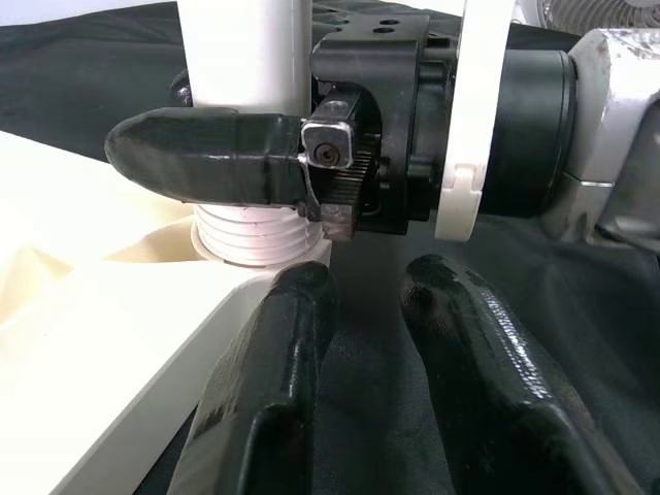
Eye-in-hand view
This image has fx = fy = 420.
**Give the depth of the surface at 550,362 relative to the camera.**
6.2 cm

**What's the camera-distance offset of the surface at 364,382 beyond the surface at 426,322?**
6.1 cm

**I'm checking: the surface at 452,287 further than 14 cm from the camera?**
no

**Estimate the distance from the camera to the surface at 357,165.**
9.6 cm

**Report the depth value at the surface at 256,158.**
9.4 cm

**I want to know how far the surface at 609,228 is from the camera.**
9.8 cm

